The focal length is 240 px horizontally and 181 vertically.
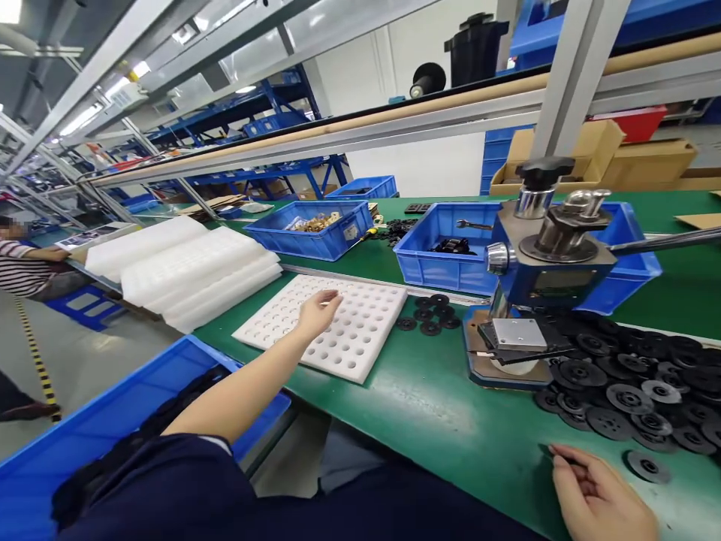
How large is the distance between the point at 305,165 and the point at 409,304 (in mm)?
2002

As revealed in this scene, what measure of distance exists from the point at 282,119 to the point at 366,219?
1.606 metres

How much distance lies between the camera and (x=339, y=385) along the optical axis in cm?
44.0

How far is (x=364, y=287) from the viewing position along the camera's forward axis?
597 millimetres

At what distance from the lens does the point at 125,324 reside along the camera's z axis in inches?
57.37

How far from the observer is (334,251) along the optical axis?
2.598ft

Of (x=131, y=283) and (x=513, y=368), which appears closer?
(x=513, y=368)

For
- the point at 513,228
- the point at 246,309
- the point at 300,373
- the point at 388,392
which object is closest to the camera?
the point at 513,228

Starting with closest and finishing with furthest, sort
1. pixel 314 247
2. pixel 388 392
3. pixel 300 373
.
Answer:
pixel 388 392, pixel 300 373, pixel 314 247

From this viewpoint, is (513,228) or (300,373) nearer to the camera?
(513,228)

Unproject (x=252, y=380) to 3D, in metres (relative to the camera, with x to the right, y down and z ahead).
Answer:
(-0.159, 0.216, 0.350)

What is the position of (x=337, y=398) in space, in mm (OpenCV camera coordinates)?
(-42, 307, 423)

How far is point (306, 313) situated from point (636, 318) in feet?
3.853

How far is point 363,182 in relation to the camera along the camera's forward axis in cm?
142.0

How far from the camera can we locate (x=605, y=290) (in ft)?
1.244

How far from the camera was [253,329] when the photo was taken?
1.866 feet

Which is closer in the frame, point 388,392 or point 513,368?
point 513,368

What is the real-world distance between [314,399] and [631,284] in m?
0.592

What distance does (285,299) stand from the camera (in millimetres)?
634

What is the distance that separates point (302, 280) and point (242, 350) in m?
0.268

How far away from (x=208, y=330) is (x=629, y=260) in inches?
36.61

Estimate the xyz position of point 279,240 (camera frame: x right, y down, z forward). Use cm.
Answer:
(-28.8, -14.4, 85.4)

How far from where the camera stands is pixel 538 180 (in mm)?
207
